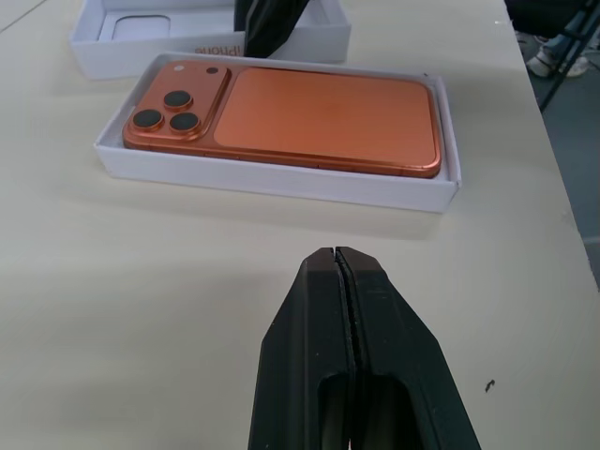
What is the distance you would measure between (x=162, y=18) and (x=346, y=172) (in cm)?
21.8

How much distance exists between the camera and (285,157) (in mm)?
172

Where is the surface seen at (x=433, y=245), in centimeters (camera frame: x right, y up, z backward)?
(6.0, -0.9, -16.7)

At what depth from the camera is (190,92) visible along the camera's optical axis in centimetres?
19.5

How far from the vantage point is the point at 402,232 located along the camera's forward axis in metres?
0.171

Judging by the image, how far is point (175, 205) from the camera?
0.580 feet

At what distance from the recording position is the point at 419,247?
166 mm

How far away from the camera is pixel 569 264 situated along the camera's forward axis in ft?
0.536

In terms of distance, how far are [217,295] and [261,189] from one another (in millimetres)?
58

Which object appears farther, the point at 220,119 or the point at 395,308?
the point at 220,119

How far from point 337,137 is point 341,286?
118 mm

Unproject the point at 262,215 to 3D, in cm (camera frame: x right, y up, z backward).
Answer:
(-1.8, 0.5, -17.4)

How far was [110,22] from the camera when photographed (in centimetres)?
27.7

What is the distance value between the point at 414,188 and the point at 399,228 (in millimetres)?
19

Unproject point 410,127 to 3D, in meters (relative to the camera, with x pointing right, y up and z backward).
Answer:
(0.054, 0.049, -0.184)

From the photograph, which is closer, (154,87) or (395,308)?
(395,308)

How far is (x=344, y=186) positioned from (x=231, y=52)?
0.132 m

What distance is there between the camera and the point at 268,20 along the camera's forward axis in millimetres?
217

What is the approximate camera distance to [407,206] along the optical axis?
0.177m

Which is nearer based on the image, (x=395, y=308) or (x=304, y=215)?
(x=395, y=308)
